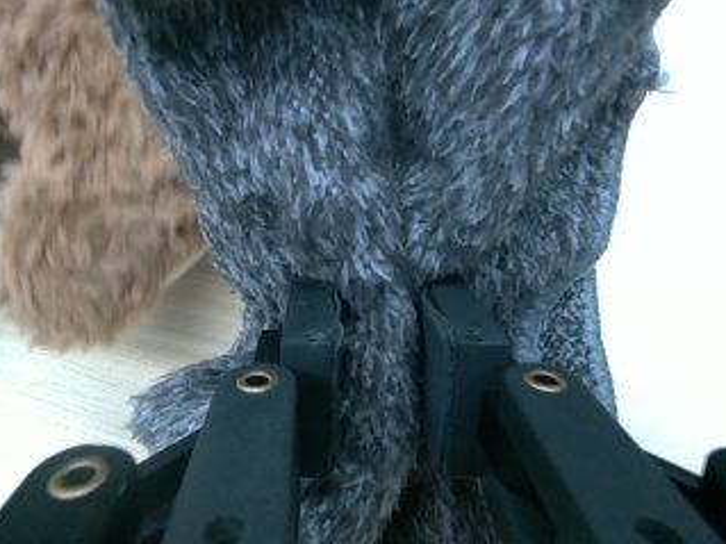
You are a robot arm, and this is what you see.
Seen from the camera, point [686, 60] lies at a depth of 260 millimetres.
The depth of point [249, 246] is 89 millimetres.
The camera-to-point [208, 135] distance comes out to 80 millimetres.
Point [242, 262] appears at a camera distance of 91 millimetres.
